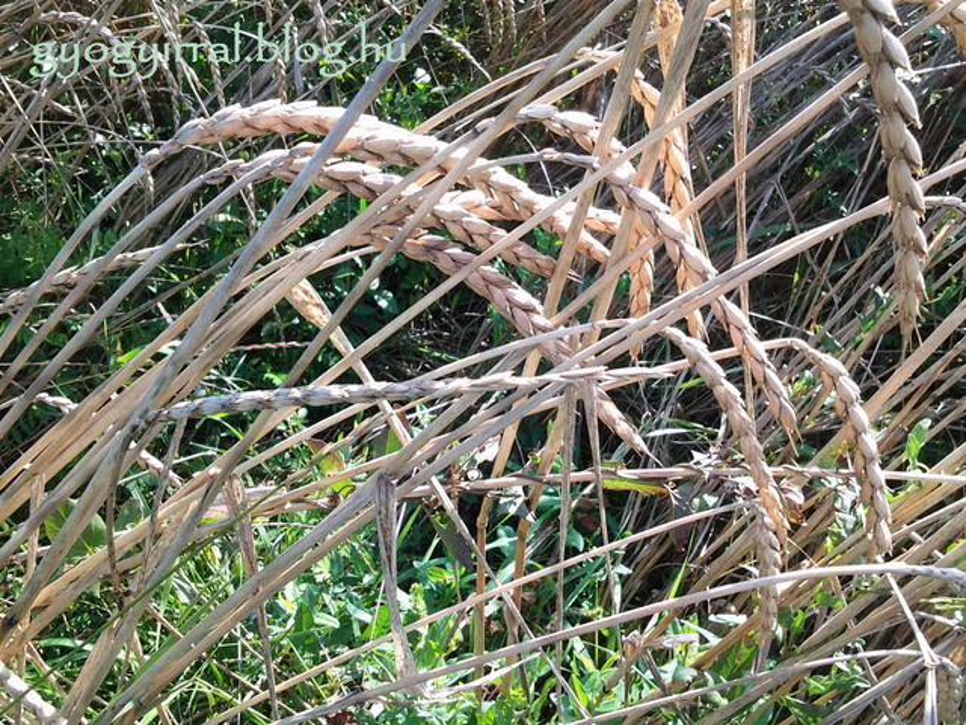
the green leaf at (634, 487) camera range: 51.3 cm
the drooping wheat ear at (378, 150) z distance from camera: 42.6 cm
depth to the spot at (382, 151): 42.5 cm
the spot at (867, 603) farther than the spot at (516, 200) by: 11.1 cm
distance camera to the spot at (856, 0): 33.4 cm
Euclidean the green leaf at (634, 487)–the drooping wheat ear at (378, 150): 15.4 cm
Distance (the spot at (382, 151), the spot at (516, 200)): 4.0 cm
